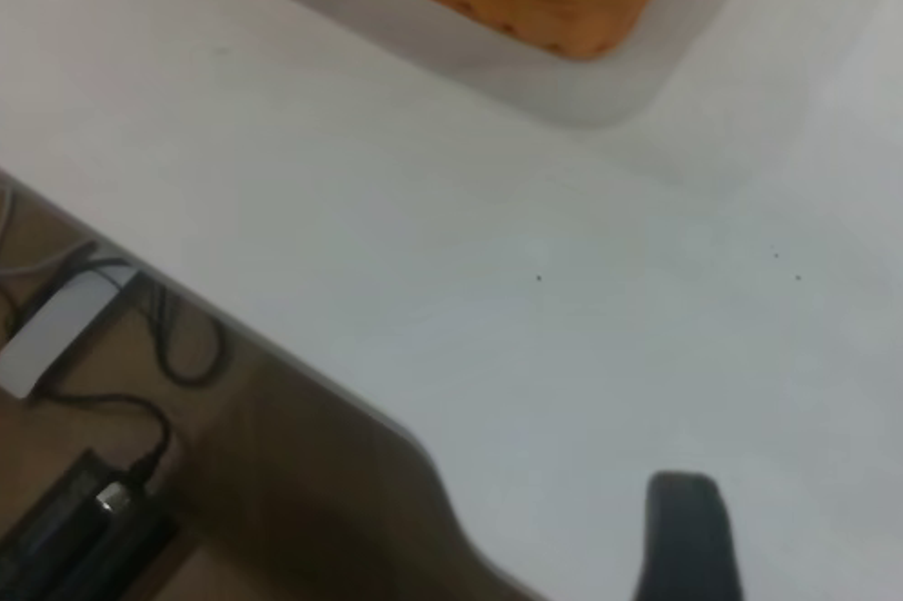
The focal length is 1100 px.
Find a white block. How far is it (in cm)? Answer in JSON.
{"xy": [48, 331], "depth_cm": 132.0}
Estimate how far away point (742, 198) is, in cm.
48.3
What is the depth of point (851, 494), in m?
0.424
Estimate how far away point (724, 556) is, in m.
0.106
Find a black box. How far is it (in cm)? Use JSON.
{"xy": [75, 558], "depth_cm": 117.0}
